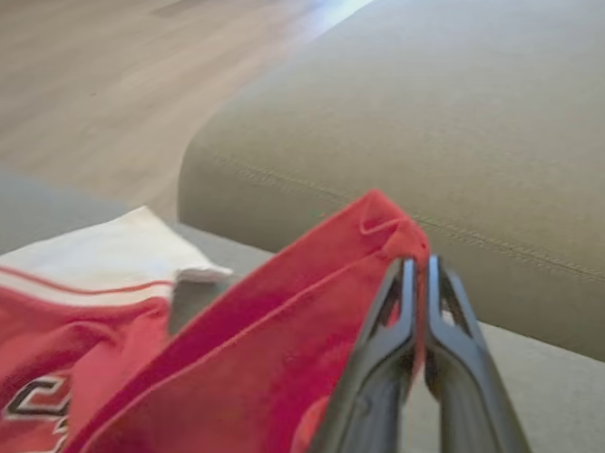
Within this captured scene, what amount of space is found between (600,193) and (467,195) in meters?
0.132

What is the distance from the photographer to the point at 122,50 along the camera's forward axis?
1.501 metres

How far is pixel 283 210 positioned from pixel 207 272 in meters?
0.166

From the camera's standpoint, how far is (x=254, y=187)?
48.1cm

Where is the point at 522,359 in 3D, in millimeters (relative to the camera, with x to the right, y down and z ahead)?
(133, 83, 253)

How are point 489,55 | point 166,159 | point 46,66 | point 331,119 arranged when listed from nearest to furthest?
point 331,119, point 489,55, point 166,159, point 46,66

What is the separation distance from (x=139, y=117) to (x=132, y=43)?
0.469 m

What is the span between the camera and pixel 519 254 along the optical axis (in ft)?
1.224

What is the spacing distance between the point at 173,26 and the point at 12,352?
5.213 ft

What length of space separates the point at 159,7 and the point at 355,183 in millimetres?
1632

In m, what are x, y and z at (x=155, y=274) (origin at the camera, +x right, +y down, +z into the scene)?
(-0.085, 0.029, 0.295)

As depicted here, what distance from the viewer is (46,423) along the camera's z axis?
22.3 centimetres

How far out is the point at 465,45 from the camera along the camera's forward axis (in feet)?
2.020

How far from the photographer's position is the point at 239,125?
1.670 ft

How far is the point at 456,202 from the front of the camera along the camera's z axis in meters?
0.400

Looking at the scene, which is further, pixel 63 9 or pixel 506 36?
pixel 63 9

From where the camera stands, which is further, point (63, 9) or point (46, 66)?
point (63, 9)

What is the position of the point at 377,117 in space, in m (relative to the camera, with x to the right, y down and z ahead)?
(0.080, -0.118, 0.482)

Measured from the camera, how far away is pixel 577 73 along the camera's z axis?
0.557m

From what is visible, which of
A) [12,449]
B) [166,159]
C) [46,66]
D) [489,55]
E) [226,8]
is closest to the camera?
[12,449]

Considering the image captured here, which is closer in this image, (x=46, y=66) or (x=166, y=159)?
(x=166, y=159)

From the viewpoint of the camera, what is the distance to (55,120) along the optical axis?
1214 millimetres

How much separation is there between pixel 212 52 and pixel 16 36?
2.019 feet
